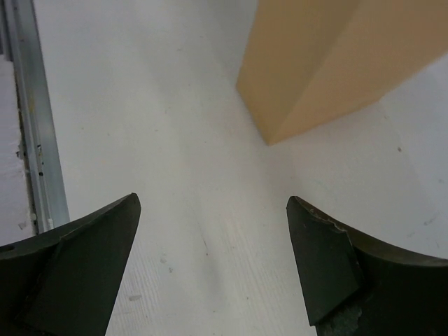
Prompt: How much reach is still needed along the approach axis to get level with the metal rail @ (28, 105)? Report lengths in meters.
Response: About 0.237 m

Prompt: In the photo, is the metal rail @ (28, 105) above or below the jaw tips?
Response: Above

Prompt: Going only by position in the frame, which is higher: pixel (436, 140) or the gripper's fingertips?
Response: Pixel (436, 140)

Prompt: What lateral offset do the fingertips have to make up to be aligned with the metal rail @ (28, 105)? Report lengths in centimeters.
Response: Left 27.7 cm

